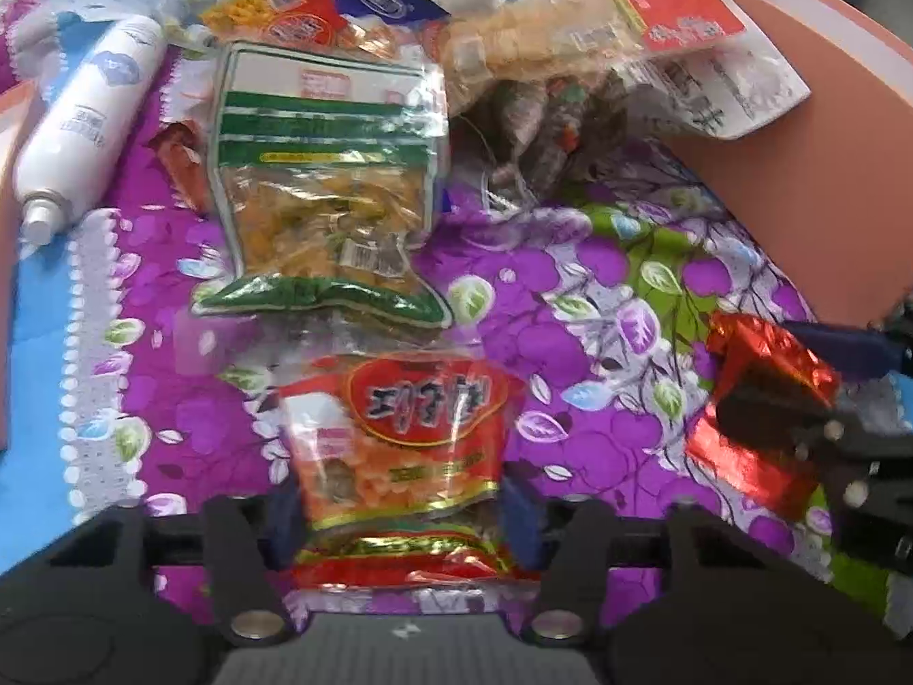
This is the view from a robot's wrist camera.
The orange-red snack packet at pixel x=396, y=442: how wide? 0.058 metres
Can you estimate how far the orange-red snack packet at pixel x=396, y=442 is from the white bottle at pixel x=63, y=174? 0.218 metres
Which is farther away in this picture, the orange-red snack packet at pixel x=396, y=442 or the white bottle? the white bottle
